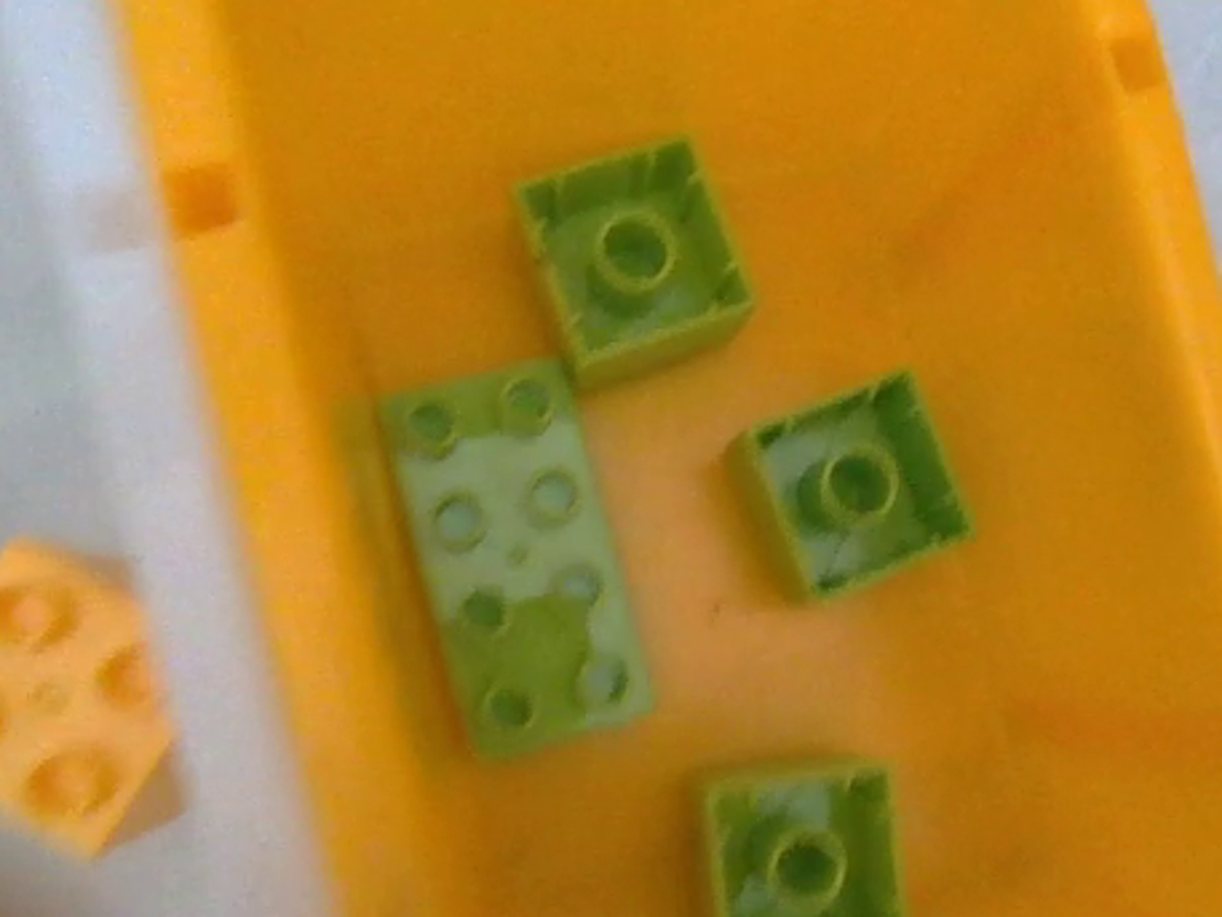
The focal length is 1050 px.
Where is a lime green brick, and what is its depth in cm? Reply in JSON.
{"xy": [848, 490], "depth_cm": 18.2}
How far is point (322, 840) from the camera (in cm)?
10.6
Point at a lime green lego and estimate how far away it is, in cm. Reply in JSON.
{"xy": [493, 466], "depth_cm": 17.4}
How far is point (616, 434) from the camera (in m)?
0.190
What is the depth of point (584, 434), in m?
0.189
